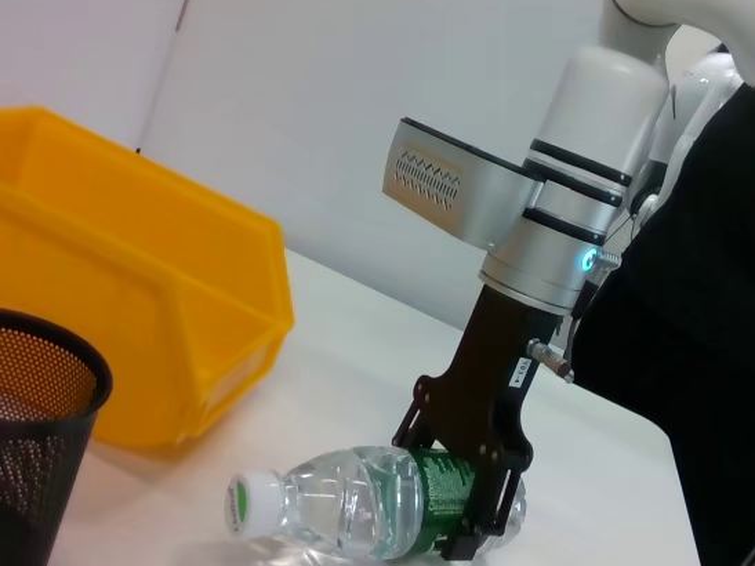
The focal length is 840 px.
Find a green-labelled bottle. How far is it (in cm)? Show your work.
Location: (362, 505)
Edges: (226, 493), (463, 508)
Size in pixels = √((463 - 226)² + (508 - 493)²) = 237 px
Physical size ≈ 13.0 cm
Depth = focal length × physical size / size in pixels = 840 × 13.0 / 237 = 46.1 cm
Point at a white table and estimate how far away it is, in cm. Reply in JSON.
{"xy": [608, 500], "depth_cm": 64.7}
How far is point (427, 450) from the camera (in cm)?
48.5
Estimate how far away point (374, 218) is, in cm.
86.1
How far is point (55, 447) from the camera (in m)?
0.31
